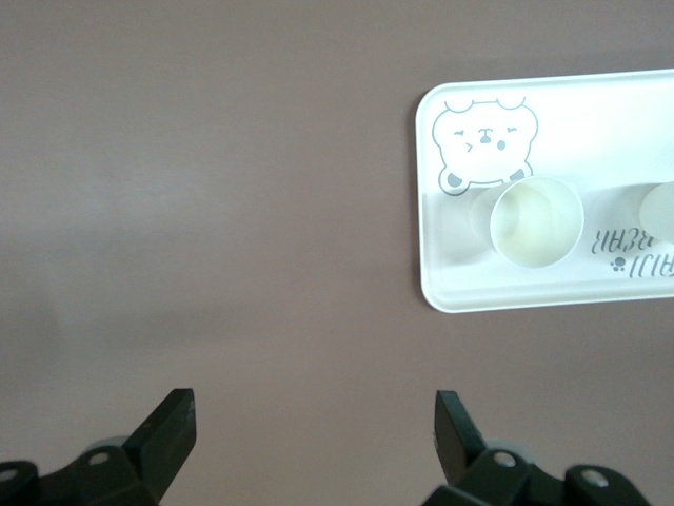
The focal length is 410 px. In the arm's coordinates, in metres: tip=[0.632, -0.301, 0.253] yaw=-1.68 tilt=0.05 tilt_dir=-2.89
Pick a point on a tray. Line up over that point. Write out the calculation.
Tray: at (595, 132)
Spot straight below the gripper: (325, 284)
Offset right in the picture: about 0.267 m
Offset up in the picture: about 0.146 m
Picture right, in the arm's axes = (cos(yaw), sin(yaw)) = (cos(-1.68), sin(-1.68)) = (-0.109, -0.994)
Picture up, in the arm's axes = (-sin(yaw), cos(yaw)) = (0.994, -0.109)
Move = offset right * picture right + offset up * picture up = 0.267 * (-0.109, -0.994) + 0.146 * (0.994, -0.109) = (0.116, -0.281) m
Target = tip + move = (0.632, -0.301) + (0.116, -0.281) = (0.748, -0.582) m
Distance to move = sqrt(0.116^2 + (-0.281)^2) = 0.304 m
Lined up to begin with (within 0.02 m)? 0.304 >= 0.02, so no
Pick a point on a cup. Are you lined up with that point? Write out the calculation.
Cup: at (530, 218)
Spot straight below the gripper: (325, 284)
Offset right in the picture: about 0.207 m
Offset up in the picture: about 0.063 m
Picture right, in the arm's axes = (cos(yaw), sin(yaw)) = (cos(-1.68), sin(-1.68)) = (-0.109, -0.994)
Picture up, in the arm's axes = (-sin(yaw), cos(yaw)) = (0.994, -0.109)
Move = offset right * picture right + offset up * picture up = 0.207 * (-0.109, -0.994) + 0.063 * (0.994, -0.109) = (0.040, -0.213) m
Target = tip + move = (0.632, -0.301) + (0.040, -0.213) = (0.672, -0.514) m
Distance to move = sqrt(0.040^2 + (-0.213)^2) = 0.217 m
Lined up (within 0.02 m)? 0.217 >= 0.02, so no
